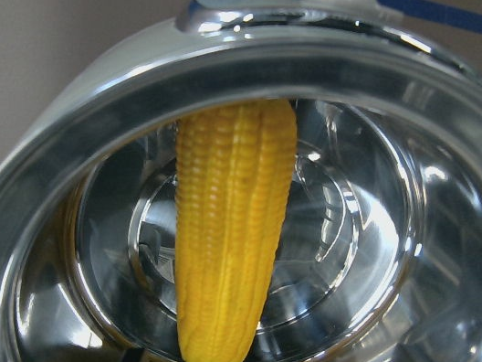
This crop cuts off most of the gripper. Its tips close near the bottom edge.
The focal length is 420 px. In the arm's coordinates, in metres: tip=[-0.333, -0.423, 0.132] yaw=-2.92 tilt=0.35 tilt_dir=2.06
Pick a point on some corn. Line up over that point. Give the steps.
Corn: pixel (236, 149)
Where the gripper would land: (254, 293)
Error right in the picture ≈ -0.008 m
Error up in the picture ≈ 0.072 m
Picture right, in the arm's axes = (cos(yaw), sin(yaw)) = (cos(-2.92), sin(-2.92)) = (-0.976, -0.220)
Picture up, in the arm's axes = (-sin(yaw), cos(yaw)) = (0.220, -0.976)
Move = error right × picture right + error up × picture up = -0.008 × (-0.976, -0.220) + 0.072 × (0.220, -0.976) = (0.024, -0.069) m
New position = tip + move = (-0.333, -0.423) + (0.024, -0.069) = (-0.309, -0.492) m
Length of the move = √(0.024² + (-0.069)²) = 0.073 m
Already lined up (within 0.02 m)? 0.073 ≥ 0.02, so no
